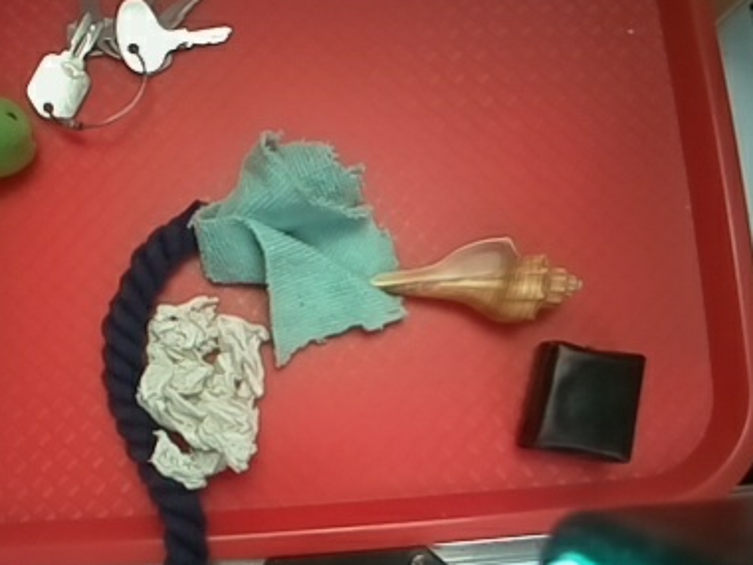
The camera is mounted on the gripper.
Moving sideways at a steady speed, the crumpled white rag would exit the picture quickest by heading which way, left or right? left
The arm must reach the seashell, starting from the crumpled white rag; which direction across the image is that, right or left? right
